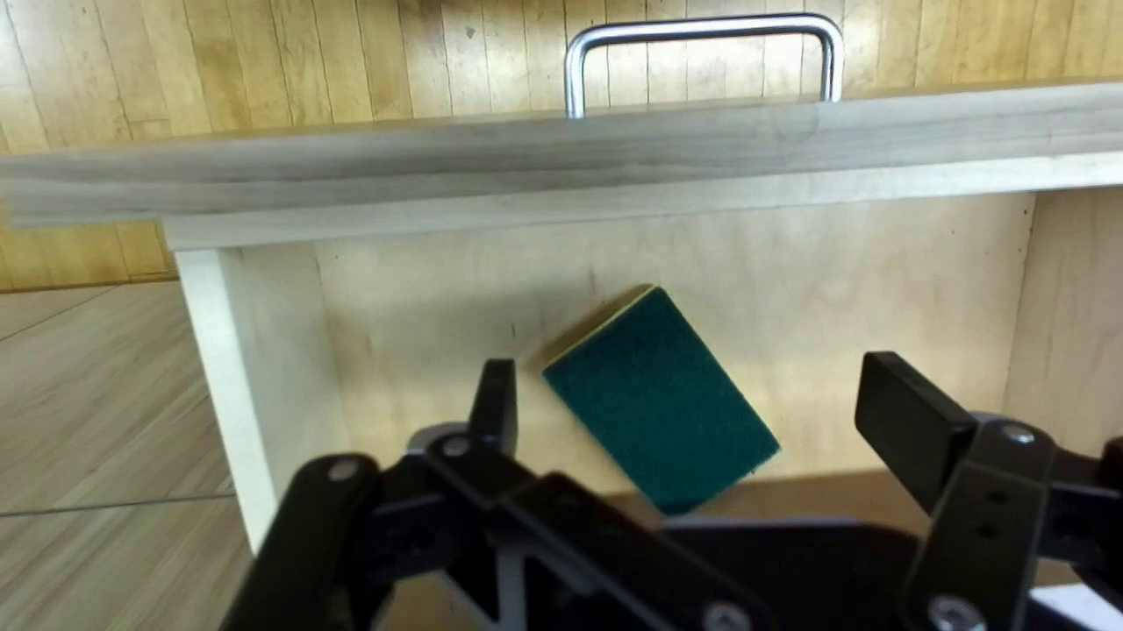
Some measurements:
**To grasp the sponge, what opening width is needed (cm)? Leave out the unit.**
6.8

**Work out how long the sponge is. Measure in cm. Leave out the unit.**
11.1

